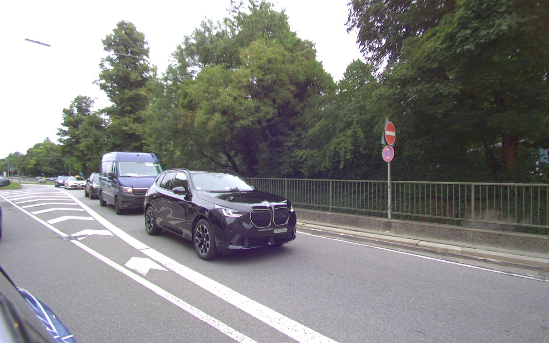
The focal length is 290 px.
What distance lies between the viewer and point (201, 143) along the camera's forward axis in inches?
914

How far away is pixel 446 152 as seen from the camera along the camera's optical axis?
11.8m

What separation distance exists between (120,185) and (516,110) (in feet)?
45.4

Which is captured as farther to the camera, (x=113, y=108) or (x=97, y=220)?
(x=113, y=108)

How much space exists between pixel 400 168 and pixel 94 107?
192 feet

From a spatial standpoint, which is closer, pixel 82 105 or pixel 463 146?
pixel 463 146

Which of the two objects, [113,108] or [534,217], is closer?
[534,217]

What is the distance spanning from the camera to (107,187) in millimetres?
12295

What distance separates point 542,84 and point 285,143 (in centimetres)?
1141

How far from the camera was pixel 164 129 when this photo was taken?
23.6 metres

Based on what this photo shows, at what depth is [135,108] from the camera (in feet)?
122

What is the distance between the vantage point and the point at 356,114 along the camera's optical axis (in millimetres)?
13434

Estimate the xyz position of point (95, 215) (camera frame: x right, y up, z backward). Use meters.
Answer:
(-6.70, -1.68, -10.95)

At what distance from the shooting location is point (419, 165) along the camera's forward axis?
1279 cm

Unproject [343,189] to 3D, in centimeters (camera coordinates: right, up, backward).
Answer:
(411, -103, -1602)

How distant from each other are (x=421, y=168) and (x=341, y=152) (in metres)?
3.58

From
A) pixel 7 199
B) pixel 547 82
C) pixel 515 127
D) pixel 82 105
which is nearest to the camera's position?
pixel 515 127

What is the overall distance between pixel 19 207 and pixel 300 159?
14446mm

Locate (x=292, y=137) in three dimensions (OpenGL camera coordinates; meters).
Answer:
(1.31, 1.95, -17.13)

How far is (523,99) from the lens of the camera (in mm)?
10160

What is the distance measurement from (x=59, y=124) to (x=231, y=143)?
4392cm

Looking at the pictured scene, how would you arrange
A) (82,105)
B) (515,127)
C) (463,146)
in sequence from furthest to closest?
(82,105), (463,146), (515,127)

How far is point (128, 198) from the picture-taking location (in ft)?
35.0
